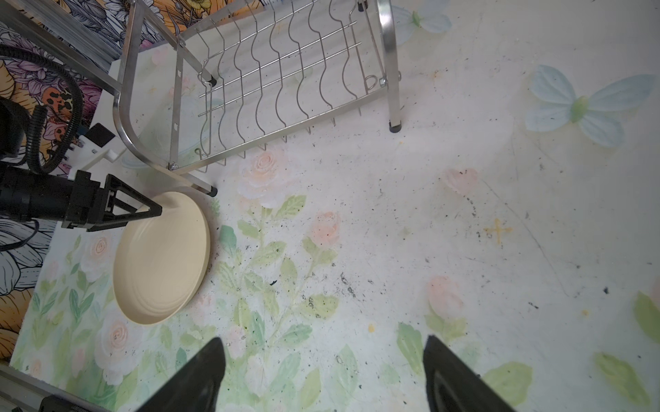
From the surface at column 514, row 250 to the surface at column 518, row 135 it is 126mm.
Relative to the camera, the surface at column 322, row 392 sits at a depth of 269mm.
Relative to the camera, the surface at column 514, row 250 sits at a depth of 243mm.
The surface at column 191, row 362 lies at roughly 77mm from the camera.
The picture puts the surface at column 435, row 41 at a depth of 329mm.
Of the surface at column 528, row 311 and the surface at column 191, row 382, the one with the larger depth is the surface at column 528, row 311.
